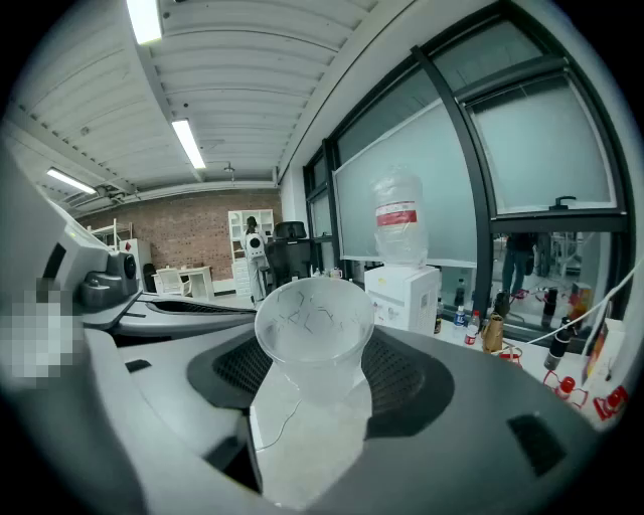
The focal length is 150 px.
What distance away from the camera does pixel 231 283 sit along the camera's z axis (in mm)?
3297

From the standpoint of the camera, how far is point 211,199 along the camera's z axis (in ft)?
9.938

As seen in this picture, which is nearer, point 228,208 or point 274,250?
point 274,250

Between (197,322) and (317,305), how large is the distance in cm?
8.0

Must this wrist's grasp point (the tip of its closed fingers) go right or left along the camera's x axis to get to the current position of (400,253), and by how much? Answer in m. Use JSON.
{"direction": "right", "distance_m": 0.385}

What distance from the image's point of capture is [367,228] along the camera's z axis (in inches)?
64.93

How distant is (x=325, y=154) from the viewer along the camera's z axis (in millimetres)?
1997

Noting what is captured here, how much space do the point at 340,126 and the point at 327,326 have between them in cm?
239.5

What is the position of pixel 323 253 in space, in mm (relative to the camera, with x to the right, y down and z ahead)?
(52, -3, 2887)

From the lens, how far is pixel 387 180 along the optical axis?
0.641 meters

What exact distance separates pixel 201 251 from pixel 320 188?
9.880 feet

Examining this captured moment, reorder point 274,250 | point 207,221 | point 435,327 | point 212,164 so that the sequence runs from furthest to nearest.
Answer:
point 207,221 → point 212,164 → point 274,250 → point 435,327

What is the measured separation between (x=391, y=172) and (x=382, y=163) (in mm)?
884

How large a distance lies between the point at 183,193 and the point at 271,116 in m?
2.786

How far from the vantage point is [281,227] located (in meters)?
1.408

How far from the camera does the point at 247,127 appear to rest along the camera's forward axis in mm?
1737

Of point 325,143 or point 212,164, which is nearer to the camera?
point 325,143

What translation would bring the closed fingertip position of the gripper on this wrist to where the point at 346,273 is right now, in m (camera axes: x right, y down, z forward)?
(0.381, 0.222, 2.065)

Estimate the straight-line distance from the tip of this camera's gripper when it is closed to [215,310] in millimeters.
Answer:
84

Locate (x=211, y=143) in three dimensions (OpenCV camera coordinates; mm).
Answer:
(-1780, -1813, 1837)

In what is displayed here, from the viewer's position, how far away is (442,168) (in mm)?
818

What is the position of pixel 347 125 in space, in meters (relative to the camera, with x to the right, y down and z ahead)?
(0.348, -1.674, 1.610)

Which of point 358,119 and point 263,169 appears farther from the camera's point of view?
point 263,169

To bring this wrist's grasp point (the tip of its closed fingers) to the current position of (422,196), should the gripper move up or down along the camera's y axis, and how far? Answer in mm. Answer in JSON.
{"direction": "up", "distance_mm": 331}

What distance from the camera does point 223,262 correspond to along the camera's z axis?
323.0 cm

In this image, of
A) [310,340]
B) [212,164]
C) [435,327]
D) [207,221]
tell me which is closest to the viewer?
[310,340]

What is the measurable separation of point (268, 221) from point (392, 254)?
3.273 m
